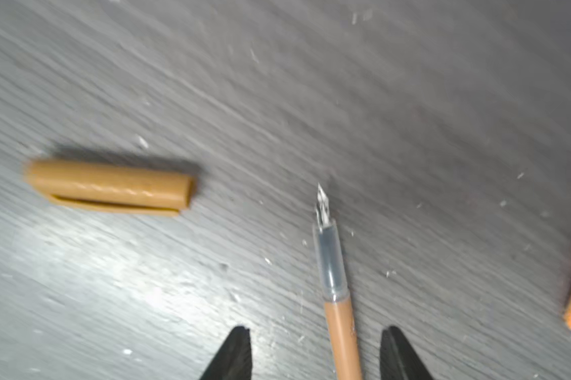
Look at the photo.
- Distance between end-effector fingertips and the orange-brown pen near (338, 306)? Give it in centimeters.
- 4.8 centimeters
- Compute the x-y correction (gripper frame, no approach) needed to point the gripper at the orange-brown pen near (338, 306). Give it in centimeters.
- right by 1.0 centimeters; down by 3.0 centimeters
